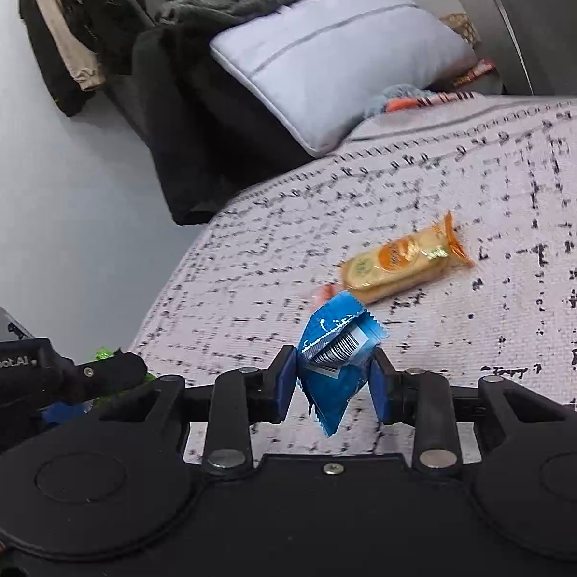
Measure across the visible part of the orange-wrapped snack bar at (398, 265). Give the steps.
Physical size ≈ 8.6 cm
Edges: (346, 289), (456, 240)
Size in pixels = sqrt((456 - 346)^2 + (289 - 240)^2) = 120 px
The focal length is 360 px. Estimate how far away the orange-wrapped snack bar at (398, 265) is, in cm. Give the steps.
Depth = focal length * physical size / size in pixels = 360 * 8.6 / 120 = 25.8 cm
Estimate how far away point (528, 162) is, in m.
0.254
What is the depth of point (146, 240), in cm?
134.7
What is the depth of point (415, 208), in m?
0.308
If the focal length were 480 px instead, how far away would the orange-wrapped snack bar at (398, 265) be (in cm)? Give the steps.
Depth = focal length * physical size / size in pixels = 480 * 8.6 / 120 = 34.4 cm
